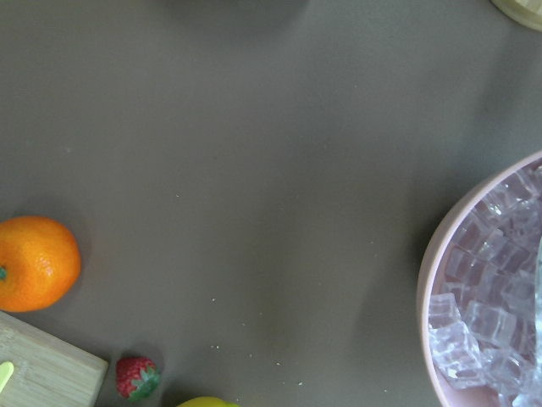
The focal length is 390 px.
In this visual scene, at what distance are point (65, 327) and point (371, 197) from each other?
0.924 ft

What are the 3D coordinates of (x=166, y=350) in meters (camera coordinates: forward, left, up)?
(0.331, 0.089, -0.125)

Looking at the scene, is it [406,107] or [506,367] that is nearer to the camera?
[506,367]

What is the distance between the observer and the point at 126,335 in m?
0.333

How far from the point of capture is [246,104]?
12.32 inches

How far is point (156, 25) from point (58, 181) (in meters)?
0.153

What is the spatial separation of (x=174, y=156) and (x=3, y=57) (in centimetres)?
16.9

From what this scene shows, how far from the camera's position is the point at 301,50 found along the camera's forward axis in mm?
307

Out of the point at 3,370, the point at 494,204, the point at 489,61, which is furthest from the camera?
the point at 3,370

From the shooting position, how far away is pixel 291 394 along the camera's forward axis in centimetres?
32.3

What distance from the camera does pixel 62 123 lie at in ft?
1.074

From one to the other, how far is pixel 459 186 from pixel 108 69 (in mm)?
296

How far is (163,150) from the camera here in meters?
0.321

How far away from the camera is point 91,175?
12.91 inches

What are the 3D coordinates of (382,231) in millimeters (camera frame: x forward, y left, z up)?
(309, -87, -23)

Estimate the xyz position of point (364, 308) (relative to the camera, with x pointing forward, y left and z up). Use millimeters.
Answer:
(314, -74, -85)

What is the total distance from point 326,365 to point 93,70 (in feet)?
1.011

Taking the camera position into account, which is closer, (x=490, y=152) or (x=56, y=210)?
(x=490, y=152)

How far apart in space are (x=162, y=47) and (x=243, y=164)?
0.378 feet

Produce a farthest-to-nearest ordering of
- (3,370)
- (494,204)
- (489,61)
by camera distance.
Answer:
1. (3,370)
2. (489,61)
3. (494,204)

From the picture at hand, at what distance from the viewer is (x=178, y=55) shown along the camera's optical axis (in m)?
0.316

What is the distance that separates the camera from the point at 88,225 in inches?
13.02
